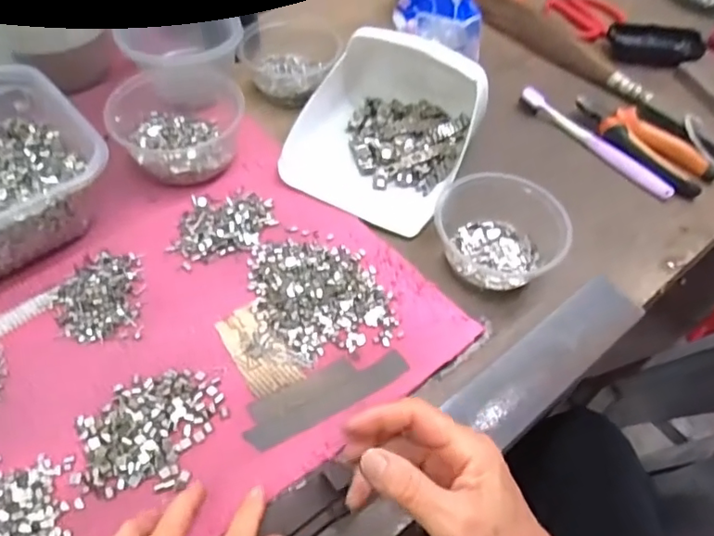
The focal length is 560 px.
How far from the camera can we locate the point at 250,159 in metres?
0.539

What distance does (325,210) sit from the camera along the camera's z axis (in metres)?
0.504

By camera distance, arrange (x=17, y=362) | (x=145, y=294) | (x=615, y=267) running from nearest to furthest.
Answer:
(x=17, y=362) < (x=145, y=294) < (x=615, y=267)

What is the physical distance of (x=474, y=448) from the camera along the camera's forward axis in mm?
312

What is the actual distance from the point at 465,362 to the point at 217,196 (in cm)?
26.0

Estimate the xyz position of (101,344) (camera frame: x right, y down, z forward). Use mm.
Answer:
(-187, 56, 412)

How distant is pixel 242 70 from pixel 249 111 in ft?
0.148

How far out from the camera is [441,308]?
44.6 centimetres

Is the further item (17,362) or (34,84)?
(34,84)

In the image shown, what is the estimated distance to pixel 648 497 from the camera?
1.777 ft

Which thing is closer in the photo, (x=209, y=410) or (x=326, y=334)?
(x=209, y=410)

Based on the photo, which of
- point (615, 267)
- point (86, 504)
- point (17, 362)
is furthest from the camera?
point (615, 267)

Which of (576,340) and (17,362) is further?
(576,340)

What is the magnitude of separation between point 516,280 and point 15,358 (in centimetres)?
38.0

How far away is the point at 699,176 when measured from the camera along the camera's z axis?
0.558 metres

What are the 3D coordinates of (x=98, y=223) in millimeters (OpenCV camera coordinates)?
(-219, -38, 479)

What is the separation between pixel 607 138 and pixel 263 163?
0.345 meters

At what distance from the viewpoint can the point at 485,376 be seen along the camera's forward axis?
424 mm

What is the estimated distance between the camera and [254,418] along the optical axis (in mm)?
387

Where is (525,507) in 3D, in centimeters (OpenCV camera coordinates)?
(9.3, 13.3, 31.3)

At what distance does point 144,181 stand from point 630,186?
1.501ft

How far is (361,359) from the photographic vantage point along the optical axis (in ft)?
1.367

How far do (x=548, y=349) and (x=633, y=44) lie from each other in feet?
1.534
